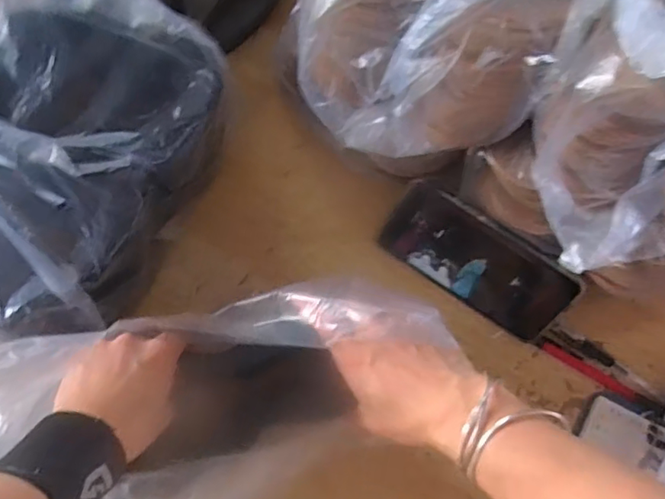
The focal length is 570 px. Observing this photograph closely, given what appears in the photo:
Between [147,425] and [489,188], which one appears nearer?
[147,425]

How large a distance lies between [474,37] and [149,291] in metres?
0.338

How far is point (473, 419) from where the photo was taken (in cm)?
31.1

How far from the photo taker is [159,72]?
0.406m

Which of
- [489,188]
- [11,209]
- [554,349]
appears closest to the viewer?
[11,209]

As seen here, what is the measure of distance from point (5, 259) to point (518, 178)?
0.365 m

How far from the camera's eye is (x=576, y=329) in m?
0.511

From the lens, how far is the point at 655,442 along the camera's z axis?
48.3 centimetres

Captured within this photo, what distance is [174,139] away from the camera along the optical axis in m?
0.405

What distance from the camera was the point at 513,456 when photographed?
297 millimetres

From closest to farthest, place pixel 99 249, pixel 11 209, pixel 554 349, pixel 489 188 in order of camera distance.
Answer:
1. pixel 11 209
2. pixel 99 249
3. pixel 489 188
4. pixel 554 349

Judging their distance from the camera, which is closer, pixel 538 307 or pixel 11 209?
pixel 11 209

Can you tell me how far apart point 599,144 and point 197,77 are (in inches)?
10.93

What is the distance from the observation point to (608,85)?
0.318 m

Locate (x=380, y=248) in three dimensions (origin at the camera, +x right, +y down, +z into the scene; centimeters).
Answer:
(4.2, -0.1, 51.3)

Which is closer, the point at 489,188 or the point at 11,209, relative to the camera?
the point at 11,209

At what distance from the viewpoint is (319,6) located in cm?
36.0

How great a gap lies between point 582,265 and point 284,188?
0.266m

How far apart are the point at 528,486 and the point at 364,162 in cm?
31.6

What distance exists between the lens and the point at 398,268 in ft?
1.685

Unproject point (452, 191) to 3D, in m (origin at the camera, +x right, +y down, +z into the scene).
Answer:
(0.098, -0.047, 0.475)

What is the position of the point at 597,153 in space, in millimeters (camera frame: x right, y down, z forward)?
(165, -60, 364)

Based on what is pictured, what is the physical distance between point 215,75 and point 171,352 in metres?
0.208
